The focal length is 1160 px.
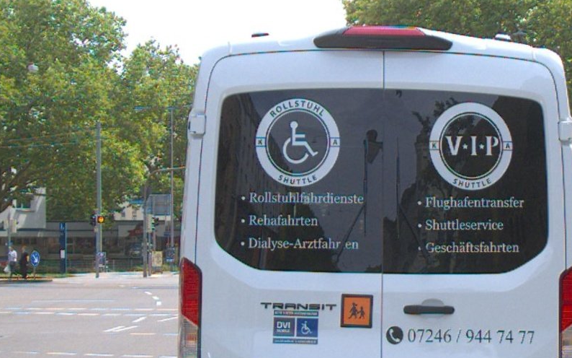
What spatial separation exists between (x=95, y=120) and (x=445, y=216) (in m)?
72.4

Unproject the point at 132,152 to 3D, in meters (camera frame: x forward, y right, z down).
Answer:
(77.33, -9.98, -1.63)

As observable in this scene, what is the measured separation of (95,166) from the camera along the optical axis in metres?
76.3

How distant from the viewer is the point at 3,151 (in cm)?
7723

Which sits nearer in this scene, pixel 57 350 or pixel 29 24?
pixel 57 350

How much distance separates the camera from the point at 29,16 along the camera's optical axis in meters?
78.6

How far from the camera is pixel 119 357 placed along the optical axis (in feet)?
56.3

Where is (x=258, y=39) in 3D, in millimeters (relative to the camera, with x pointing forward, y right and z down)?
(5481, -127, -618)

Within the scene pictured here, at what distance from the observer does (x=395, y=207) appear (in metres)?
5.31

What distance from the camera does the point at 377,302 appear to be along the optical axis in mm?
5221

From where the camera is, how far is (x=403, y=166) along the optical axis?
5298 millimetres

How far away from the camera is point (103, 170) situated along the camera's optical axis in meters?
76.5

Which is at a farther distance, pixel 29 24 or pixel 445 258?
pixel 29 24

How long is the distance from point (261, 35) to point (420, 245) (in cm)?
120

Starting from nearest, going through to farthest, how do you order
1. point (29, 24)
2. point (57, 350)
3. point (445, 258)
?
point (445, 258) → point (57, 350) → point (29, 24)

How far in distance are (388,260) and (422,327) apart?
33 centimetres

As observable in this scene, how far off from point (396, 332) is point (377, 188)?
634mm

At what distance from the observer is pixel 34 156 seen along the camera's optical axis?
77.2 meters

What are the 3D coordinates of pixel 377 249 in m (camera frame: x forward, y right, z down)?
(5.26, 0.42, 0.30)

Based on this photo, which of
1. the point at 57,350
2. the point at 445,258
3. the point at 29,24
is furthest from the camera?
the point at 29,24

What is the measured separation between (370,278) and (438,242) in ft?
1.15

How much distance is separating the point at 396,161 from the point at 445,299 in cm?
66

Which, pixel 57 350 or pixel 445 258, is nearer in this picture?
pixel 445 258
